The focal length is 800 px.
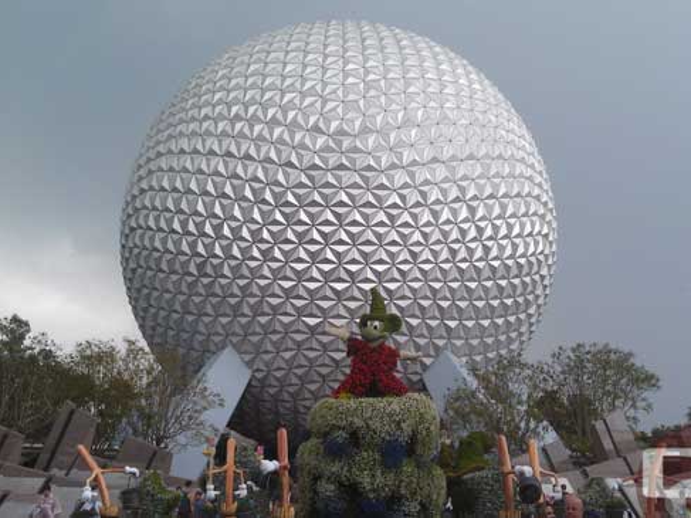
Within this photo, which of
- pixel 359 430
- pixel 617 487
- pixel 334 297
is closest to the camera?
pixel 359 430

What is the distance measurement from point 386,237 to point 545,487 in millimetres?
9874

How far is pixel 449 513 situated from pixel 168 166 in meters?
15.4

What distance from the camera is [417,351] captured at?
23014 millimetres

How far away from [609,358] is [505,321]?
10.5 ft

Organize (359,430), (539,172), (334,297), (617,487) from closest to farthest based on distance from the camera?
(359,430) → (617,487) → (334,297) → (539,172)

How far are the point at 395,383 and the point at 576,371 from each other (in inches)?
576

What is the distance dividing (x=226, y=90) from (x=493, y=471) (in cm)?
1646

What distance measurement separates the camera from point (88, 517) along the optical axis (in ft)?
35.8

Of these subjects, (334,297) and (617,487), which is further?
(334,297)

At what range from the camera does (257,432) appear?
25.8 metres

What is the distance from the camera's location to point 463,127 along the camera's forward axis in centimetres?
2383

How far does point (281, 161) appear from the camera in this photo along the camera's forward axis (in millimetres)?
22364

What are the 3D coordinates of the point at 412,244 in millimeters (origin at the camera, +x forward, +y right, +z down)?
(22184, 1853, -395)

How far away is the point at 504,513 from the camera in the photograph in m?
10.6

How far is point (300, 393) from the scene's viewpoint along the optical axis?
23.4 m

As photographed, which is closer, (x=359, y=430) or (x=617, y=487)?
(x=359, y=430)

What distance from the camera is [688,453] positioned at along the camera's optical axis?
8.57 meters

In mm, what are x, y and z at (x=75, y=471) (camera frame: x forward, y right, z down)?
(18384, -6226, 4914)

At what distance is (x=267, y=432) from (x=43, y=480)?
1161 centimetres

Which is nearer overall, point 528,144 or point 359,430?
point 359,430

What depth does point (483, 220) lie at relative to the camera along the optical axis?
23150mm

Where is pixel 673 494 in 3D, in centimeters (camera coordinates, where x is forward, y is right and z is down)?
(1007, 412, 296)
